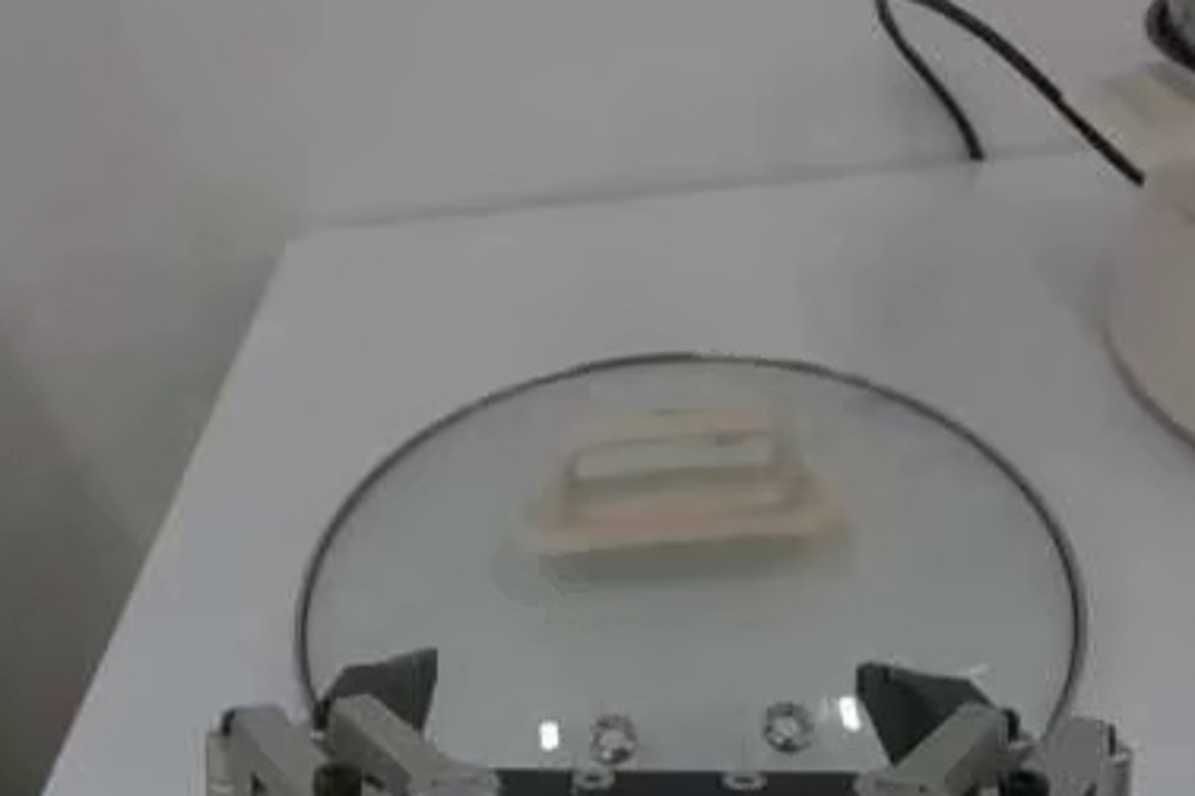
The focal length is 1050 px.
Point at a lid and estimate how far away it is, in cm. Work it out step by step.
Location: (664, 537)
Edge pixels: (312, 562), (1069, 562)
Apparent size = 1069 - 312 = 757 px
Physical size ≈ 28.5 cm
Distance from the camera = focal length · physical size / apparent size = 1050 · 28.5 / 757 = 39.5 cm
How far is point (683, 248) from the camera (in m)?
0.613
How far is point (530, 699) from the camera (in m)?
0.350
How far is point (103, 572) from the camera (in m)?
0.811
